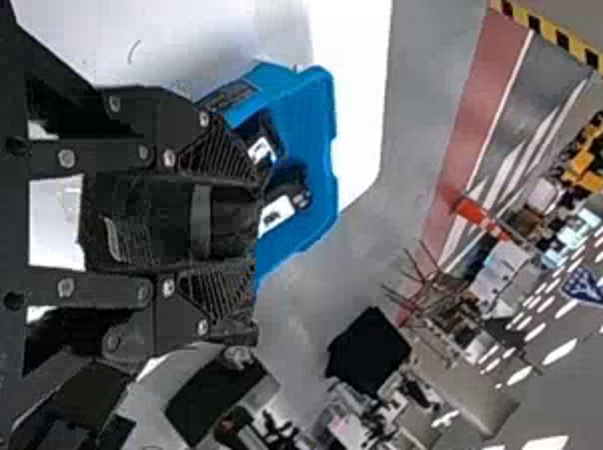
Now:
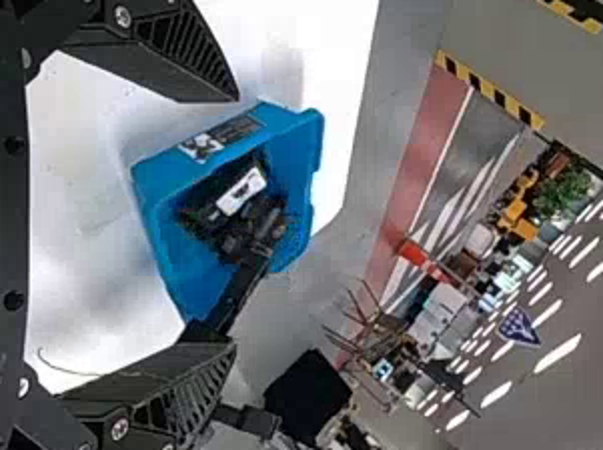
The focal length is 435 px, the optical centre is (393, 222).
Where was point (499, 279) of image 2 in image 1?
[564, 234]
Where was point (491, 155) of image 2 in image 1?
[555, 104]
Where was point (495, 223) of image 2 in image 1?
[559, 176]
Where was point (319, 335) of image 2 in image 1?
[378, 293]
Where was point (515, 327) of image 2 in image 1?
[580, 286]
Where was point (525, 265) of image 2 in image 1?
[593, 219]
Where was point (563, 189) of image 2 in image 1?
out of view
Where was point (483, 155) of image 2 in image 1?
[546, 104]
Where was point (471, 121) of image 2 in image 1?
[531, 68]
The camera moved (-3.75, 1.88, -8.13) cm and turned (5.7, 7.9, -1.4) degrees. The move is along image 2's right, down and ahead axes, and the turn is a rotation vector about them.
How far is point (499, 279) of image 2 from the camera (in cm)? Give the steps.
In image 1: (564, 234)
Lens distortion: small
Without the rotation = (564, 234) rotated by (-5.7, -7.9, 1.4) degrees = (498, 280)
Disparity in x = 498 - 499 = -1 px, too small to triangulate
Depth by eye: about 979.3 cm
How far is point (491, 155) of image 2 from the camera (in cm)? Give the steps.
In image 1: (555, 104)
Lens distortion: small
Without the rotation = (555, 104) rotated by (-5.7, -7.9, 1.4) degrees = (489, 156)
Disparity in x = 489 - 491 = -2 px, too small to triangulate
Depth by eye: about 623.0 cm
